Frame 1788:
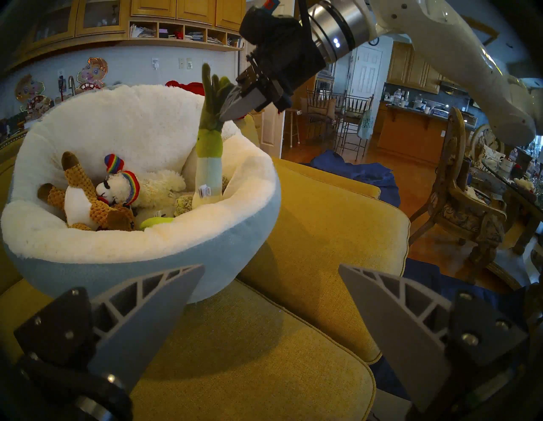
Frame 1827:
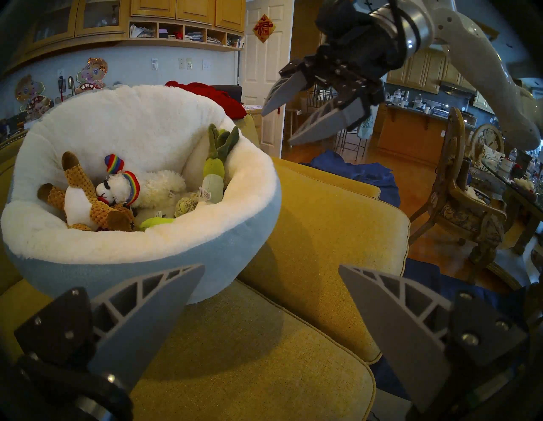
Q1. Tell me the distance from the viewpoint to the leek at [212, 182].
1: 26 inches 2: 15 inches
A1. 2: 15 inches

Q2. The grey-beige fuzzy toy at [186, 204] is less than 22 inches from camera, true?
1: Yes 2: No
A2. 1: Yes

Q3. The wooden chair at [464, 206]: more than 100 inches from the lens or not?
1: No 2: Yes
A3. 1: No

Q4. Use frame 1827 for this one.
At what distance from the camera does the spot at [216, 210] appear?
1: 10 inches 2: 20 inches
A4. 1: 10 inches

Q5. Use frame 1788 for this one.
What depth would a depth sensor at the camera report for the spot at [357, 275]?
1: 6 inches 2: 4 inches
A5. 2: 4 inches

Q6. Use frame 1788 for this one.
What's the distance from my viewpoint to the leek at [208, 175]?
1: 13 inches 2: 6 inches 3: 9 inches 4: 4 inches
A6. 1: 13 inches

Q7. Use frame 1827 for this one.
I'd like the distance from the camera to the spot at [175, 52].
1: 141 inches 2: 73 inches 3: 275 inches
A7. 2: 73 inches

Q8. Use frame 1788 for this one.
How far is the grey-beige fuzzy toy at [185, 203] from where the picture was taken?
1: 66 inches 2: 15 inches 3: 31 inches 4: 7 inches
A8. 2: 15 inches

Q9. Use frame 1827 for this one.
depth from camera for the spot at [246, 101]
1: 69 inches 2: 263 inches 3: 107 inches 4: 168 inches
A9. 3: 107 inches

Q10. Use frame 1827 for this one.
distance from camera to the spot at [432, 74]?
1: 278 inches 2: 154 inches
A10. 2: 154 inches

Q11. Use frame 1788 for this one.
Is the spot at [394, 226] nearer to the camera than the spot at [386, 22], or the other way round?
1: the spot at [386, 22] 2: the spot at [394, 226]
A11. 1: the spot at [386, 22]

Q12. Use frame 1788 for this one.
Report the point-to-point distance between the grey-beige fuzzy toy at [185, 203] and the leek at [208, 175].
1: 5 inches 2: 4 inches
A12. 2: 4 inches

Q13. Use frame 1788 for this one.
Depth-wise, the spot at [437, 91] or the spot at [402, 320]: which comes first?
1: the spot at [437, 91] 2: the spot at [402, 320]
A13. 2: the spot at [402, 320]

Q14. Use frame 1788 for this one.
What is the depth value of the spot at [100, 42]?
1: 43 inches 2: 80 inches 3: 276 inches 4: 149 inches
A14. 1: 43 inches

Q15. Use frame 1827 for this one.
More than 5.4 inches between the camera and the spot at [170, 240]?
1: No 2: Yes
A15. 2: Yes

